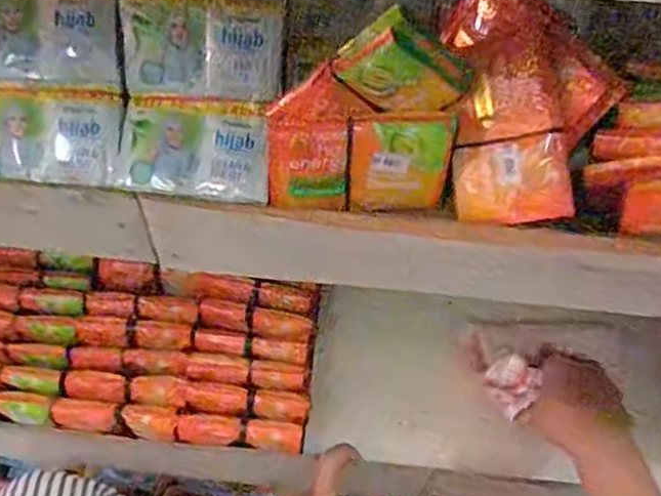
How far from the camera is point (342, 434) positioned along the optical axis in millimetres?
577

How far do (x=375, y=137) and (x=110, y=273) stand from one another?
1.120ft

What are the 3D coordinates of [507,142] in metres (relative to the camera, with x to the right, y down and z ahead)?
(0.095, -0.056, 0.353)

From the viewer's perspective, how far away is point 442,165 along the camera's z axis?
36.1cm

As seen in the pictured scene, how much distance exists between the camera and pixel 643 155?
341mm

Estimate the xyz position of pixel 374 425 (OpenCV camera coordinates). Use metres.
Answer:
(0.040, 0.161, 0.583)

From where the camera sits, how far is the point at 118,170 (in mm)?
376

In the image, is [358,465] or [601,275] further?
[358,465]

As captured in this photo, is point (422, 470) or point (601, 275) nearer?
point (601, 275)

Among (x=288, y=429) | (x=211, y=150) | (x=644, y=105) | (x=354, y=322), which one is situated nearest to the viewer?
(x=644, y=105)

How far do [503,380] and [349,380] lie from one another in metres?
0.14

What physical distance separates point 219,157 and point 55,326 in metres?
0.28

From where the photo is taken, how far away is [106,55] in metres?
0.37

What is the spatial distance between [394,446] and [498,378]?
10.9 cm

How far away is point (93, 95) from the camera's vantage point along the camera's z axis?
1.223ft

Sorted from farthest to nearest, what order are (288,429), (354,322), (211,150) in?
1. (354,322)
2. (288,429)
3. (211,150)

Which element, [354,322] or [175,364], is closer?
[175,364]

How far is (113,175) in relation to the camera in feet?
1.23

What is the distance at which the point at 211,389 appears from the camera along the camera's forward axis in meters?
0.54

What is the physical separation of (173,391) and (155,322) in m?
0.07

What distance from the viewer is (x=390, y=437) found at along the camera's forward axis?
1.888 feet

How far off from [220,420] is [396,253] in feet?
0.72

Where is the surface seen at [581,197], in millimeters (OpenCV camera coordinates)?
(134, -27, 351)
